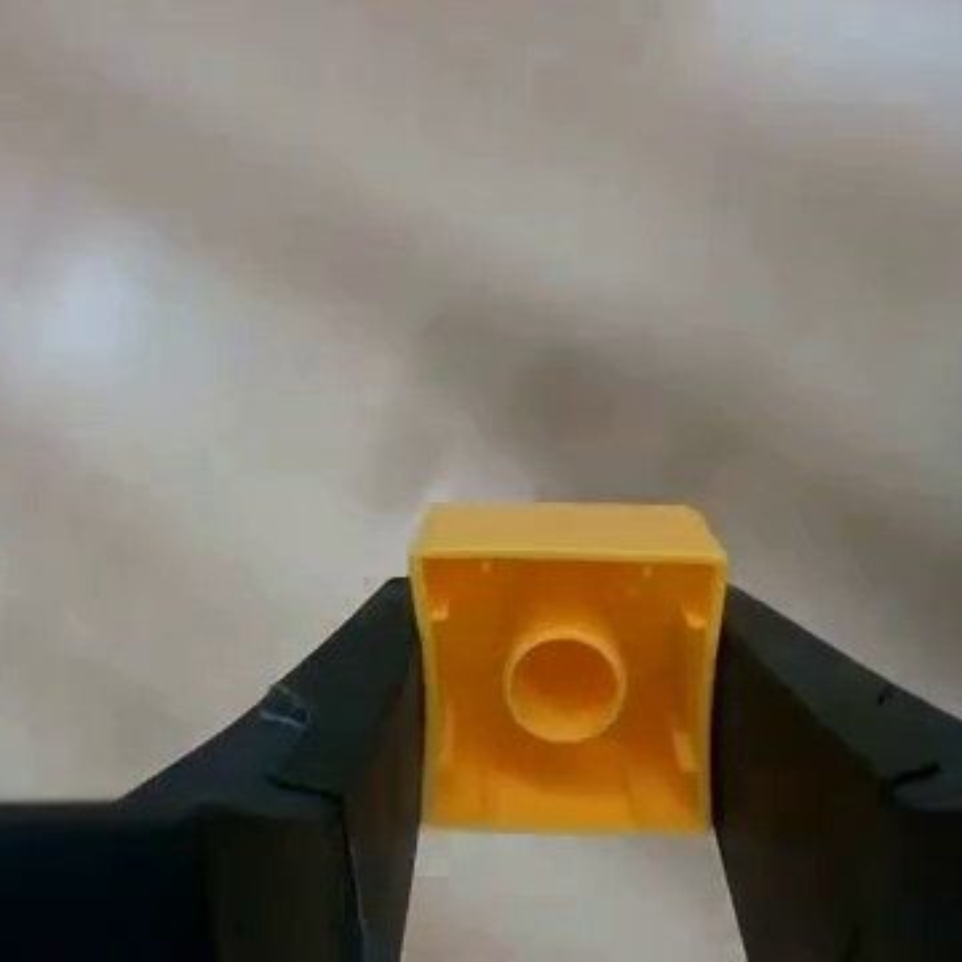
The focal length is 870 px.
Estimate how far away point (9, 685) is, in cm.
29.0
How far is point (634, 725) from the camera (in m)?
0.092
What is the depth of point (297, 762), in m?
0.062
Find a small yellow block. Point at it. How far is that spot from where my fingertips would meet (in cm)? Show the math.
Where the fingertips would meet: pixel (574, 624), depth ≈ 10.9 cm
Small yellow block: pixel (565, 589), depth ≈ 8.9 cm
Forward = object depth - fingertip depth = 8.9 - 10.9 = -2.0 cm
Right of the fingertips ≈ -0.3 cm
Down from the fingertips ≈ -0.7 cm
Distance = √(forward² + right² + down²) = √((-2.0)² + (-0.3)² + (-0.7)²) = 2.1 cm
